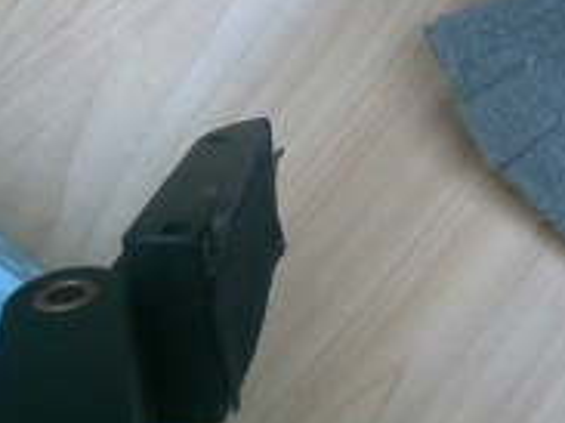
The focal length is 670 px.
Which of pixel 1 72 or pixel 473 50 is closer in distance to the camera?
pixel 473 50

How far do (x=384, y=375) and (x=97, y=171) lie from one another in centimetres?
11.0

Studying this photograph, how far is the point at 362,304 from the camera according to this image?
0.693 feet

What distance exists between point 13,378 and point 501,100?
0.581 feet

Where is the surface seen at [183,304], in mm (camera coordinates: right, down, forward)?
(-11, 11, 81)

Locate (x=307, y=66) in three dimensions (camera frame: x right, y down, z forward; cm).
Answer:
(0.9, -4.9, 22.7)

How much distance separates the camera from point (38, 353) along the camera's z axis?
0.230ft

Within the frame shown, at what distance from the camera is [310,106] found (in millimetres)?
224

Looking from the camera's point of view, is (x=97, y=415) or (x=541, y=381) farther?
(x=541, y=381)

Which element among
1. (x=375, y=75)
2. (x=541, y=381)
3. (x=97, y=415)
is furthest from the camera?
(x=375, y=75)

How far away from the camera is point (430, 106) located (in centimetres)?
22.2

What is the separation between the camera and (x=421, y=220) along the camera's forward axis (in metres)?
0.215

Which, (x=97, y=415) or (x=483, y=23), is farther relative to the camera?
(x=483, y=23)

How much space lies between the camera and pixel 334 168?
0.720ft

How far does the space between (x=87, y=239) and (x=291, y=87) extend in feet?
0.261

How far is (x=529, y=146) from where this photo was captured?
20.8 cm

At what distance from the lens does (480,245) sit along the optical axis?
0.212 meters

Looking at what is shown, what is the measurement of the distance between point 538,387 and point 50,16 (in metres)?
0.199

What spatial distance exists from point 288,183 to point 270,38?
0.167 ft

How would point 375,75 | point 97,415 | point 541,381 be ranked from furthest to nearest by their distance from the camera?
point 375,75 → point 541,381 → point 97,415

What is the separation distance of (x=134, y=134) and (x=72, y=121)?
0.020 metres

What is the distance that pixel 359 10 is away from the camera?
22.9 centimetres

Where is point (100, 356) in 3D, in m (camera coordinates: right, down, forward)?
(-0.017, 0.014, 0.069)
